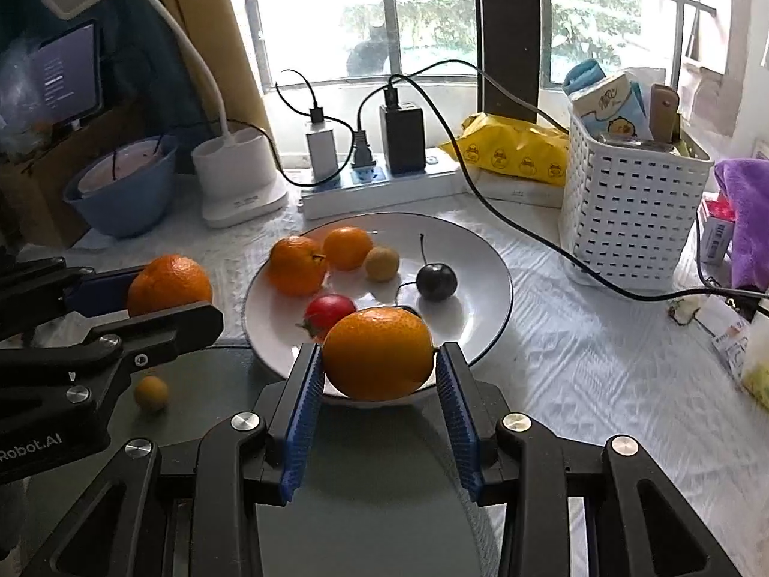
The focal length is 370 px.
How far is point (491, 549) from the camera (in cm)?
12.6
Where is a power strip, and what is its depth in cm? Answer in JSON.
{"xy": [365, 188], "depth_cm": 36.0}
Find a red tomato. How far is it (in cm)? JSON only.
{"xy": [329, 308], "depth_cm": 22.1}
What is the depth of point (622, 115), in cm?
19.5
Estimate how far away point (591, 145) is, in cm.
19.5
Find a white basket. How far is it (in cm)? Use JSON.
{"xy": [628, 211], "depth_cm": 20.4}
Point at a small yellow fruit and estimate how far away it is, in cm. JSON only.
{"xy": [382, 262], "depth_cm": 26.7}
